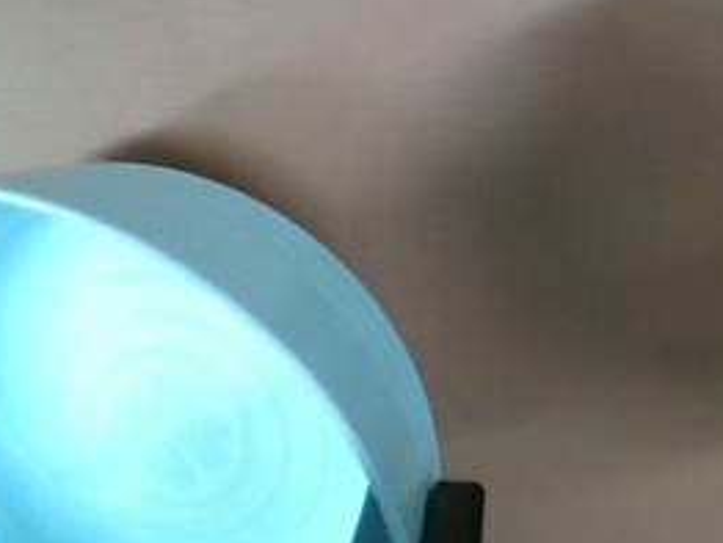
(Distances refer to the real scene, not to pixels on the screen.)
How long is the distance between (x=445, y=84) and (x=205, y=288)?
0.15m

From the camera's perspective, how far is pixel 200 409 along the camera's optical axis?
193mm

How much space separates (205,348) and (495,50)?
117 mm

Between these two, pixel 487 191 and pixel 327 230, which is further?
pixel 327 230

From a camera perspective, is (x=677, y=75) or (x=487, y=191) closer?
(x=677, y=75)

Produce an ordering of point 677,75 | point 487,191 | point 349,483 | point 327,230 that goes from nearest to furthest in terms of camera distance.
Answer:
point 349,483, point 677,75, point 487,191, point 327,230

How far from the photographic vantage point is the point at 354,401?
0.14 metres

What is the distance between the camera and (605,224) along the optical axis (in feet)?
0.88

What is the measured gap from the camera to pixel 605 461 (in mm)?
302

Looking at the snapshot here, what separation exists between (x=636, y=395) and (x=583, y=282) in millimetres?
35

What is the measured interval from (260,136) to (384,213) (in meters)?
0.04

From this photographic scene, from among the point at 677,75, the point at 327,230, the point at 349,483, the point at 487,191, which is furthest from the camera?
the point at 327,230

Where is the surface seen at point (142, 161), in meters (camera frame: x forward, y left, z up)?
(0.341, 0.067, 0.035)

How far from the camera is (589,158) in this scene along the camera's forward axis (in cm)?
26.2

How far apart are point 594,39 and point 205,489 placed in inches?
5.27

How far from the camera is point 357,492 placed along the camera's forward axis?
7.41 inches

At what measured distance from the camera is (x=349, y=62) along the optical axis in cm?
28.6

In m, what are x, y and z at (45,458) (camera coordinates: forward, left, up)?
(0.204, 0.056, -0.033)

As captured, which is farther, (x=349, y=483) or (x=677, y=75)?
(x=677, y=75)

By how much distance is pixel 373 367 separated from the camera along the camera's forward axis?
0.15m

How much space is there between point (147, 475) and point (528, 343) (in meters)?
0.13

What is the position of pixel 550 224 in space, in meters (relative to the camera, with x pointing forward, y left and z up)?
(0.277, -0.050, 0.012)

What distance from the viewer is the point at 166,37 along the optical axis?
1.030 ft
